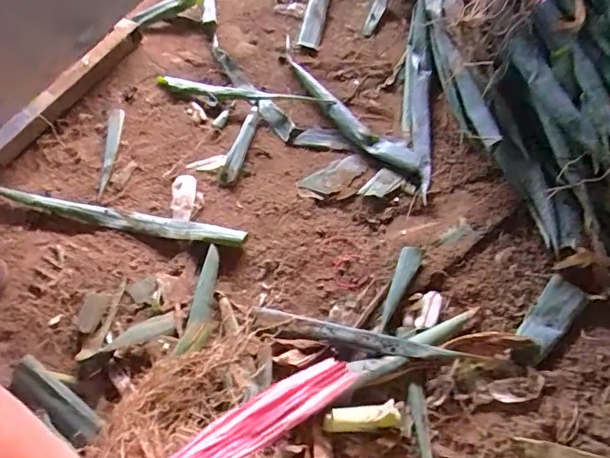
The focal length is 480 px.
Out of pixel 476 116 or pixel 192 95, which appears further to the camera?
pixel 192 95

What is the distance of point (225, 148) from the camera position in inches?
23.20

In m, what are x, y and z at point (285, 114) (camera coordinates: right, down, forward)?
(-0.026, -0.148, 0.615)

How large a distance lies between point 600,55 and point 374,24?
31.6cm

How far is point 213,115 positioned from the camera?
0.612 metres

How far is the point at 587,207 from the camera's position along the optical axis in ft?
1.594

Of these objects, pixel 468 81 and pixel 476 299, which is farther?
pixel 468 81

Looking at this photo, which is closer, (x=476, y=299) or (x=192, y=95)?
(x=476, y=299)

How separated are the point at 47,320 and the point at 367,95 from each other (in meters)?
0.463

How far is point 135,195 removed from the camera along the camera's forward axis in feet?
1.804

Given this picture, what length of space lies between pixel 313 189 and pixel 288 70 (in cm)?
20.5

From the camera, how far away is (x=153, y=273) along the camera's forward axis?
491mm

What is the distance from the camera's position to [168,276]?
48.5 cm

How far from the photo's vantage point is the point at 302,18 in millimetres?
701

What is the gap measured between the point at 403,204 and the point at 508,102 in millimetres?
155

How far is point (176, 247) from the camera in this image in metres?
0.504

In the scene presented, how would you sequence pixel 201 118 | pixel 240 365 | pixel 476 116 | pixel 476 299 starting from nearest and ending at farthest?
pixel 240 365
pixel 476 299
pixel 476 116
pixel 201 118

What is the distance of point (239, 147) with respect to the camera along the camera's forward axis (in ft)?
1.871

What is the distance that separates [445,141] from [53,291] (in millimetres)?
476

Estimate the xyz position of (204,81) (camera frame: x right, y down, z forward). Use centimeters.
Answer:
(-13.7, -20.1, 64.1)

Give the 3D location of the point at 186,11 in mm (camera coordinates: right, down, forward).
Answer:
(-180, -328, 707)

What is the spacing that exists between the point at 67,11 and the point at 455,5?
1.544 ft

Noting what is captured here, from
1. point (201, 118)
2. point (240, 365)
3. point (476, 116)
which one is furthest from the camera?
point (201, 118)
